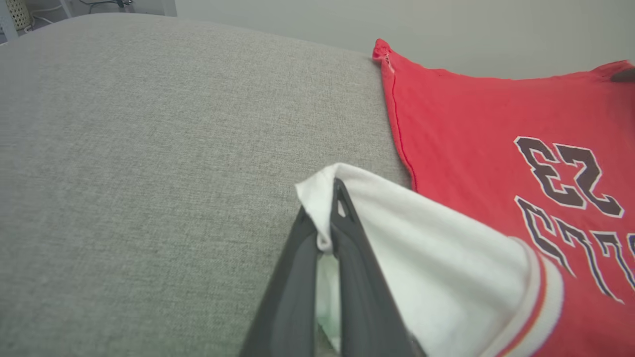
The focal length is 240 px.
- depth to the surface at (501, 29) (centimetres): 49.2
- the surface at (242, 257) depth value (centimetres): 12.1
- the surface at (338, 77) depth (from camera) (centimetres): 25.3
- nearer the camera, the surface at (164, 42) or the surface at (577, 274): surface at (577, 274)
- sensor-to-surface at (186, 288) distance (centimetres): 10.8
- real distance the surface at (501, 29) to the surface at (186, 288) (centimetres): 68.5
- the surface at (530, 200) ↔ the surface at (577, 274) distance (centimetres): 5.7
